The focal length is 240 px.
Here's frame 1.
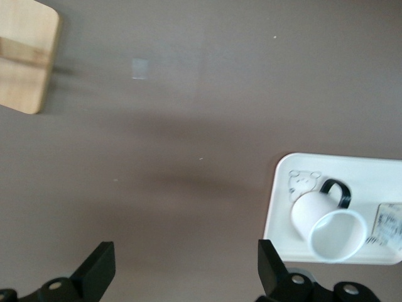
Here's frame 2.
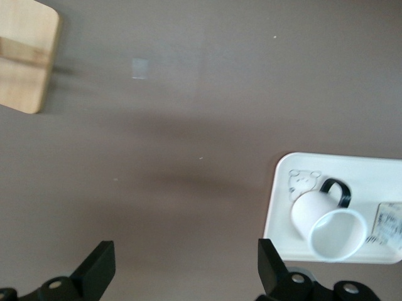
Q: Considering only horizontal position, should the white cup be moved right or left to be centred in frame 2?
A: left
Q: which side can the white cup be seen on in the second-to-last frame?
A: right
